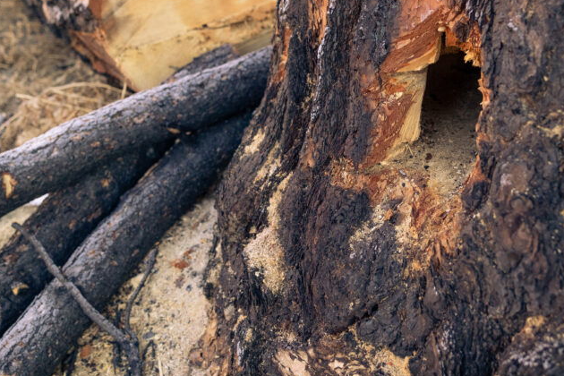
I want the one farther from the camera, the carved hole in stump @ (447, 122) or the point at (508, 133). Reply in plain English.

The carved hole in stump @ (447, 122) is further away.

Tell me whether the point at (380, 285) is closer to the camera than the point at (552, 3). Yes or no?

no

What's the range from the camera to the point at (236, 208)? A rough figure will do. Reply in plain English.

About 885 mm from the camera.

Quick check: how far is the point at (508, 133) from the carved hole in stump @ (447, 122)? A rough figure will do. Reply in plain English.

Roughly 194 mm.

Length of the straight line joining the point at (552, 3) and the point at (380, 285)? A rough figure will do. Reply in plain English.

Estimated: 344 mm.

